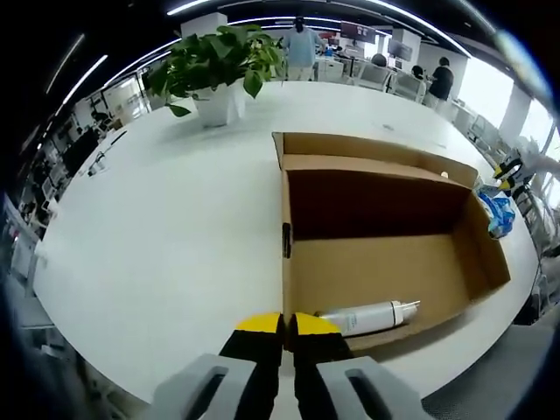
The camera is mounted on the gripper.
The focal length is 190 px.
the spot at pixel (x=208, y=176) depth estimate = 31 cm.
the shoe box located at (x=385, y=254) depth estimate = 22 cm.
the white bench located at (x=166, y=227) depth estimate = 25 cm.
